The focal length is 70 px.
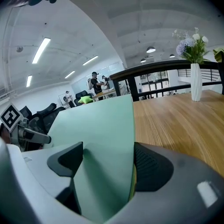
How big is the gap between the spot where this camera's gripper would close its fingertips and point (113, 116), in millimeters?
45

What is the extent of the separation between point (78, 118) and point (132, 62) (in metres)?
7.793

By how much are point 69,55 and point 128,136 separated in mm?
5329

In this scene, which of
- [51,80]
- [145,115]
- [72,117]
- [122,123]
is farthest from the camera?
[51,80]

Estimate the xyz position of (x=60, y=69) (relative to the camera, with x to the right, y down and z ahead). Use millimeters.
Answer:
(-4062, -3311, 3794)

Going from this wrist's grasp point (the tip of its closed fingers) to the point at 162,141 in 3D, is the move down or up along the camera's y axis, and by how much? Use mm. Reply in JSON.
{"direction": "down", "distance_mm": 37}

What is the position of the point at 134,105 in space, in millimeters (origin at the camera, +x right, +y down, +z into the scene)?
(155, -47, 451)

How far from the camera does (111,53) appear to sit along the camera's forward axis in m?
3.944

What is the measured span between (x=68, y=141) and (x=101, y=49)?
585.4 centimetres

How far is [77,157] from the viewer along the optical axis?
67 mm

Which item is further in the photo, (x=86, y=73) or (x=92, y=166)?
(x=86, y=73)

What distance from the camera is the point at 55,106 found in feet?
2.994

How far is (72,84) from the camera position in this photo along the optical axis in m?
5.664

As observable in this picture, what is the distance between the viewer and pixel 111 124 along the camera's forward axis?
0.337 feet

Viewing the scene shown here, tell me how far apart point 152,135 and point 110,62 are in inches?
222.09

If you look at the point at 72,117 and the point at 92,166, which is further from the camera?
the point at 72,117

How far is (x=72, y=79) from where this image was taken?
213.54 inches

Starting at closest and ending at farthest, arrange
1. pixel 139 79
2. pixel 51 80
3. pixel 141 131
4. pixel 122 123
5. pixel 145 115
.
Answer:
pixel 122 123 → pixel 141 131 → pixel 145 115 → pixel 51 80 → pixel 139 79

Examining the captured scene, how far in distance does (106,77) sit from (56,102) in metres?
4.604

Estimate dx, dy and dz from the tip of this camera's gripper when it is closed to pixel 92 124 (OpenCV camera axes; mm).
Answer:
(-23, -27, 5)

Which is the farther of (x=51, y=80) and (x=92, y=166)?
(x=51, y=80)

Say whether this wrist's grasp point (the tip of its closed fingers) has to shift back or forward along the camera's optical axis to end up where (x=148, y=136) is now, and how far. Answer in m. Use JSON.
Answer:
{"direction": "forward", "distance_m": 0.086}

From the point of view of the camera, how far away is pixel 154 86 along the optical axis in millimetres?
6949

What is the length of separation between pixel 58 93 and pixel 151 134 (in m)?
6.780

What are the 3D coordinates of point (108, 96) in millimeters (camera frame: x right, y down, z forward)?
(-243, -1133, 4865)

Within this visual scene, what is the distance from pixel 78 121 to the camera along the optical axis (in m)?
0.129

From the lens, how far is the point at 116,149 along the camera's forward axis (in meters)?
0.078
